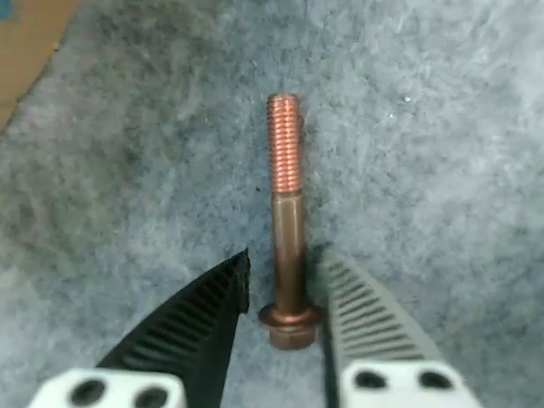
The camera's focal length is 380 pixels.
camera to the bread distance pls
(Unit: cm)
not found
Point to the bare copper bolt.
(287, 221)
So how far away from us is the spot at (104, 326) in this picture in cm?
14.1 cm
